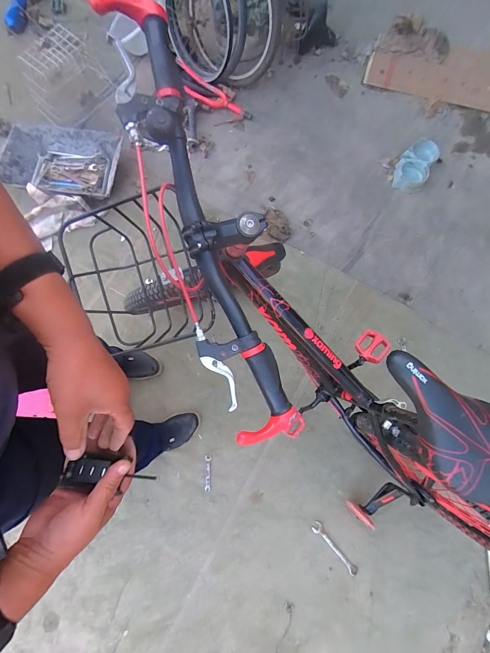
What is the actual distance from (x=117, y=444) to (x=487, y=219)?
1519 millimetres

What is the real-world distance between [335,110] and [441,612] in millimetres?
1885

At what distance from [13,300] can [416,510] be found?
1.268 metres

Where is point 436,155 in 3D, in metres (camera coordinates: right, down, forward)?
(0.769, -0.689, 1.221)

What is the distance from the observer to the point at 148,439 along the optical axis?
998 mm

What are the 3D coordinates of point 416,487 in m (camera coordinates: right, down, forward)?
(0.451, 0.421, 0.797)

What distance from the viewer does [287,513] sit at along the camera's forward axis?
3.340 ft

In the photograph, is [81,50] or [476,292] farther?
[81,50]

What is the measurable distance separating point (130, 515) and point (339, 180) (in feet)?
4.889

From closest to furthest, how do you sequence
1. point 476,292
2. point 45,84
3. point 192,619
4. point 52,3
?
point 192,619, point 476,292, point 45,84, point 52,3

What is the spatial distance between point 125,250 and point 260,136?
0.784m

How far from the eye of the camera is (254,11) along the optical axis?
1236 millimetres

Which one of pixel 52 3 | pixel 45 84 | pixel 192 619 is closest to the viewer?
pixel 192 619

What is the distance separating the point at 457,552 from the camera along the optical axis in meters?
0.972

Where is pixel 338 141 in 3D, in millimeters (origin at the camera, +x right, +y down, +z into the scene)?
(401, -796, 1305)

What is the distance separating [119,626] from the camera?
0.949 meters

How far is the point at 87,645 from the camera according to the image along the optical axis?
0.931m

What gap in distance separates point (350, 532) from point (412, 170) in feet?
4.451

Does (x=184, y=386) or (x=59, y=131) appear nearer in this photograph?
(x=184, y=386)

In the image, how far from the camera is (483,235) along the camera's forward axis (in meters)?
1.209

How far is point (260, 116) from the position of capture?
139.4 cm

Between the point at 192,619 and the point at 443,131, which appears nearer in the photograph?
the point at 192,619

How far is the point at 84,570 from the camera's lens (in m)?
0.976
